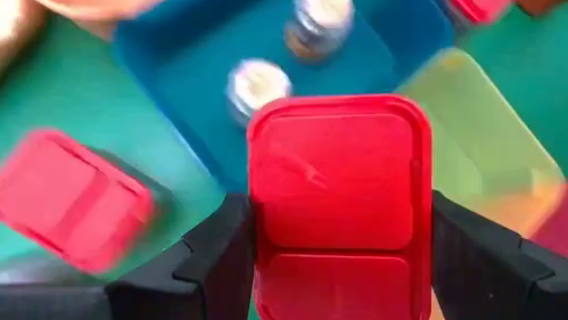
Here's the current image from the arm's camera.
Comparing the pink-red cube located at (338, 216) and the spot at (46, 265), the smaller distance from the camera belongs to the pink-red cube located at (338, 216).
Comparing the spot at (51, 76) with the spot at (230, 240), the object at greater depth is the spot at (51, 76).
The spot at (87, 39) sits deeper in the scene than the spot at (305, 165), by 0.169 meters.
The z-distance from the camera to the spot at (420, 163) is 0.097 meters.
The segment joining the spot at (230, 240) and the pink-red cube located at (338, 216) has a length of 0.037 meters.
From the viewpoint of this photo, the spot at (19, 160) is 0.183 meters away.
